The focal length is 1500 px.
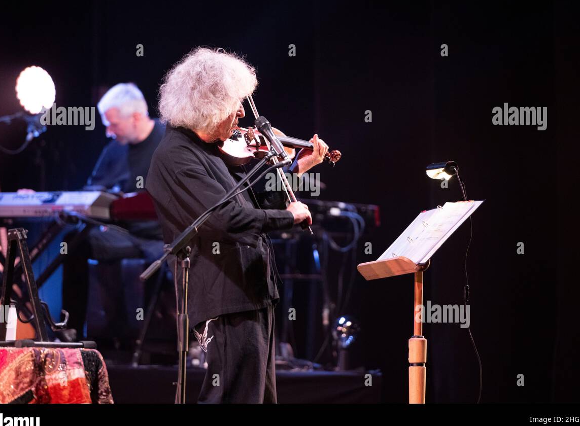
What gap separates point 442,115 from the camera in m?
9.46

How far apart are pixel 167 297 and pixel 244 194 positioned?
505cm

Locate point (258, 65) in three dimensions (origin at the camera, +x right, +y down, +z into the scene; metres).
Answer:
(-0.25, -1.19, 12.10)

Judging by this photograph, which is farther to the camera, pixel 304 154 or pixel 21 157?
pixel 21 157

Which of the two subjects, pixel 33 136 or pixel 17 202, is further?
pixel 33 136

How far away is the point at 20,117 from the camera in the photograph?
10.5 metres

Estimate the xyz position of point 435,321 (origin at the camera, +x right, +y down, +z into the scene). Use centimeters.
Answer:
(90, 67, 928)

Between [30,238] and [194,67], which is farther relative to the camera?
[30,238]

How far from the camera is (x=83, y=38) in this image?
12458 mm

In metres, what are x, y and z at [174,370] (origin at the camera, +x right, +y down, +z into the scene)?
(-0.68, 0.93, 8.87)

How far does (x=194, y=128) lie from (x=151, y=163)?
0.21m

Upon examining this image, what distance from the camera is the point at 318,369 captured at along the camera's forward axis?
1015cm

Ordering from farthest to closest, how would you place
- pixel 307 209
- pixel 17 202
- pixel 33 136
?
pixel 33 136 → pixel 17 202 → pixel 307 209

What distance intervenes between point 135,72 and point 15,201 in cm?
370

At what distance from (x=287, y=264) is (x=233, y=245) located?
6471 millimetres

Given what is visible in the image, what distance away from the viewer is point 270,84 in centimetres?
1225

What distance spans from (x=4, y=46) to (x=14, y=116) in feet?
6.34

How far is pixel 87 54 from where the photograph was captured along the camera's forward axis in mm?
12505

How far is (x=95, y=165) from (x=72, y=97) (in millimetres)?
651

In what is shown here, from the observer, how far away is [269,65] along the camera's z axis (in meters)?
12.3

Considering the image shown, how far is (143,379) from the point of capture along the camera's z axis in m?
8.94

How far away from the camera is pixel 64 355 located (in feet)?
18.6

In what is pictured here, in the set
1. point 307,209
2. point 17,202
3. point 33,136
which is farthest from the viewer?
point 33,136
